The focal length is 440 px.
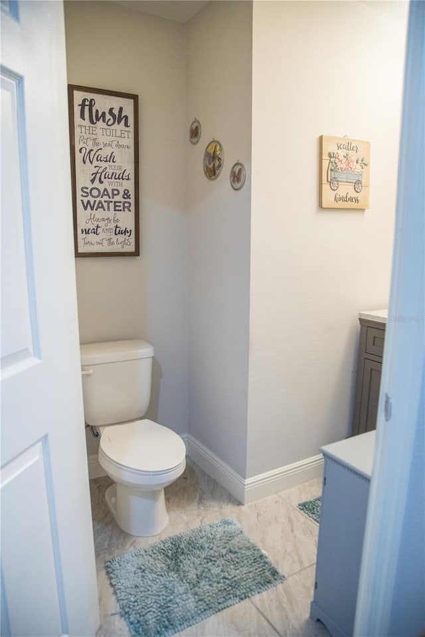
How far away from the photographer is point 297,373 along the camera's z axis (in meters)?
2.23

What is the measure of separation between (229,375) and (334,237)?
0.88m

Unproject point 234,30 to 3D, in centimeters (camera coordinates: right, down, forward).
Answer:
(9, -126, 191)

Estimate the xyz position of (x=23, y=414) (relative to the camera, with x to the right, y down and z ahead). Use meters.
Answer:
(-0.46, 0.23, 1.06)

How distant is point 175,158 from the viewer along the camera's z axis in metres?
2.42

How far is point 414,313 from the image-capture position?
0.98 m

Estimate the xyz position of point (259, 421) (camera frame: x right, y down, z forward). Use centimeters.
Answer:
(23, 50, 214)

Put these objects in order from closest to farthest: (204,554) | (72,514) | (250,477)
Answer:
(72,514) → (204,554) → (250,477)

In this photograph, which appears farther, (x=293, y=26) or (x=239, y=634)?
(x=293, y=26)

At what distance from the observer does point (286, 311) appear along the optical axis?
2.12 m

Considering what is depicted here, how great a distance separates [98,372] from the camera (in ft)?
6.89

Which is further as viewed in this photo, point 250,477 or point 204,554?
point 250,477

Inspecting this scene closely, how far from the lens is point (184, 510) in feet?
6.96

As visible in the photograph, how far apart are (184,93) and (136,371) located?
59.4 inches

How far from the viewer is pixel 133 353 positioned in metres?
2.18

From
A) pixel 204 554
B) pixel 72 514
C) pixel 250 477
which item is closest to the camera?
pixel 72 514

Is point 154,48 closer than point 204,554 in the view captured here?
No

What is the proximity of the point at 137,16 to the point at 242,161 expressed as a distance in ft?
3.25

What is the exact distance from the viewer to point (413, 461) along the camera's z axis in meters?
1.07

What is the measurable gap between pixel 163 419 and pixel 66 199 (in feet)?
5.50

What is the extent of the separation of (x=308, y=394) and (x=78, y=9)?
2.18 meters

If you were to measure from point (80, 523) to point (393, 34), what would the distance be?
256cm

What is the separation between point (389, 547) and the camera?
1.10m
